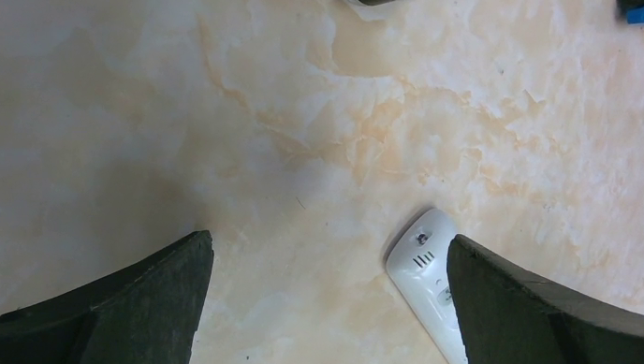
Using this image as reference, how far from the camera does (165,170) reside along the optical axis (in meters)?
0.142

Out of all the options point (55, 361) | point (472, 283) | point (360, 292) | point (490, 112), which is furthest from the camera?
point (490, 112)

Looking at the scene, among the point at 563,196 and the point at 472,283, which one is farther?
the point at 563,196

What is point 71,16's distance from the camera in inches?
4.70

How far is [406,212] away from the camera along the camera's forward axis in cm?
21.4

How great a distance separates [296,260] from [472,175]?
123 millimetres

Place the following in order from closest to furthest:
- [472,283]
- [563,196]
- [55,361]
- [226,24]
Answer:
[55,361] < [472,283] < [226,24] < [563,196]

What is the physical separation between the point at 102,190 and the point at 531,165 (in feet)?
0.840

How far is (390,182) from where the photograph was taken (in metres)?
0.203

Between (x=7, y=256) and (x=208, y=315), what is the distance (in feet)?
0.233

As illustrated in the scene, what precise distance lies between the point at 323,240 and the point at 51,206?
0.350 feet

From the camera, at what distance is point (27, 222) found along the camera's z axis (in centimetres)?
12.2

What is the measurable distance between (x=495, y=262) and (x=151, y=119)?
4.68 inches

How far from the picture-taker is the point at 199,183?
5.89 inches

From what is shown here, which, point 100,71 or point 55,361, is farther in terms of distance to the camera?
point 100,71

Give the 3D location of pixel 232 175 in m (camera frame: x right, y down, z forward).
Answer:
(-0.034, -0.002, 0.156)

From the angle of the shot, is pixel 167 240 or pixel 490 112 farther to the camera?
pixel 490 112

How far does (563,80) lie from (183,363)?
288 millimetres

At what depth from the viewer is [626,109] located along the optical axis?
1.117 feet

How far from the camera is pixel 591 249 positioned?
14.04 inches

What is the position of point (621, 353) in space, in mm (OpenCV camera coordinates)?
(47, 27, 61)

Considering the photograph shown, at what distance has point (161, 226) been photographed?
0.145 meters

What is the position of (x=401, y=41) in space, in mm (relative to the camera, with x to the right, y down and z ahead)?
(37, -65, 189)
